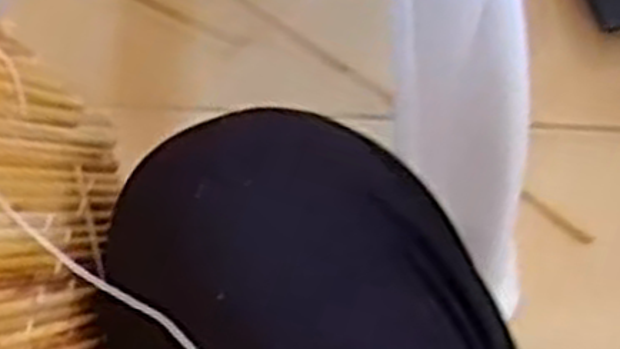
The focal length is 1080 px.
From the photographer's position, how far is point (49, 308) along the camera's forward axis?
33.1 centimetres

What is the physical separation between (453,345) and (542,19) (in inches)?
20.34

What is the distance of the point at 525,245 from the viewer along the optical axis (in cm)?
78.8

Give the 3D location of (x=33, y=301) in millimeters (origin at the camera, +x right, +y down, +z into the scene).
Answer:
(-81, 37, 322)

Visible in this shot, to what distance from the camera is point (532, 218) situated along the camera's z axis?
2.585 ft

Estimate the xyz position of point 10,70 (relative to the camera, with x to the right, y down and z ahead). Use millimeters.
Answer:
(-90, -31, 328)

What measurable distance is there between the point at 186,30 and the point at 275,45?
7.0cm

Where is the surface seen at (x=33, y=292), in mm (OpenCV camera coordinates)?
(-82, 35, 324)

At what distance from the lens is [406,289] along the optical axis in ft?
1.121

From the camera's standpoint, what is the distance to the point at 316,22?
836 millimetres

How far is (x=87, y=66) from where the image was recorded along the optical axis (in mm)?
772

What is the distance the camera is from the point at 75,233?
358 mm

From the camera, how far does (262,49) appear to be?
832 mm

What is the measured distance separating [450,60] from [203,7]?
17.20 inches

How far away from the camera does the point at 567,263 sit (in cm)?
77.7
